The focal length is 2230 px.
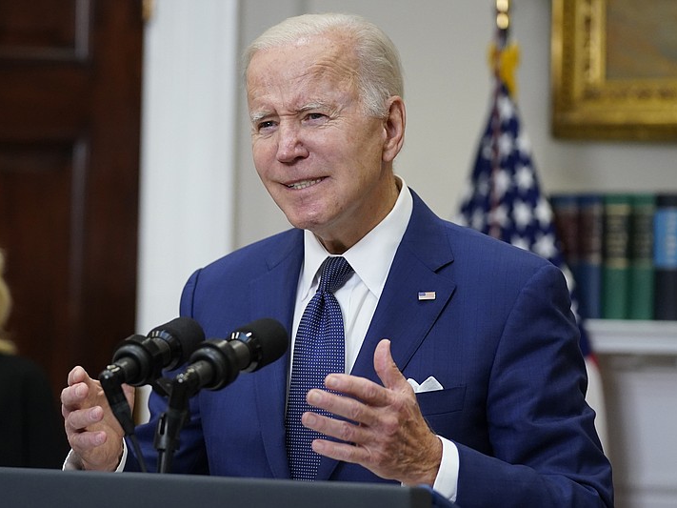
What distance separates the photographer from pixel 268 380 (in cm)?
405

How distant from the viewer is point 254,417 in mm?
4058

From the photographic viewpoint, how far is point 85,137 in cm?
829

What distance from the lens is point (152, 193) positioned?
26.5ft

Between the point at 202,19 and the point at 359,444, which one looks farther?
the point at 202,19

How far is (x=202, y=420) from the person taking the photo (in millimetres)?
4273

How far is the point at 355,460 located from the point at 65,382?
5.12 metres

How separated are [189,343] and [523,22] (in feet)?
16.0

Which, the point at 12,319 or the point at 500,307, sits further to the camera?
the point at 12,319

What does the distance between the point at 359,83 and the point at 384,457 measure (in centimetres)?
115

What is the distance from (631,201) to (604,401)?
0.76 meters

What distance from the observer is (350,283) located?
4223 mm

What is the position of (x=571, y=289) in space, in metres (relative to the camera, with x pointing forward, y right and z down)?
(7.27, 0.76, 0.11)

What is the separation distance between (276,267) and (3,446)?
258cm

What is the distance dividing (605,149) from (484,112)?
18.2 inches

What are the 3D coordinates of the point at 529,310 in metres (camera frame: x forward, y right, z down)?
(3.91, 0.34, 0.10)

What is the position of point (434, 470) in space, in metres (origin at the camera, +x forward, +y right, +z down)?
(3.35, 0.14, 0.33)

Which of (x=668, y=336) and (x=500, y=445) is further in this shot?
(x=668, y=336)

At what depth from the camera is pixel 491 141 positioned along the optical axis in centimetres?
747

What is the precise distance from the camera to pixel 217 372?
2853 millimetres

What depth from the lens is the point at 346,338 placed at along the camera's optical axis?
13.4 feet

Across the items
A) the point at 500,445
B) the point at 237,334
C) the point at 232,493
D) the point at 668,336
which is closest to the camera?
the point at 232,493

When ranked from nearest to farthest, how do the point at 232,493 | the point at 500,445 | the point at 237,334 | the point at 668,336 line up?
the point at 232,493 < the point at 237,334 < the point at 500,445 < the point at 668,336
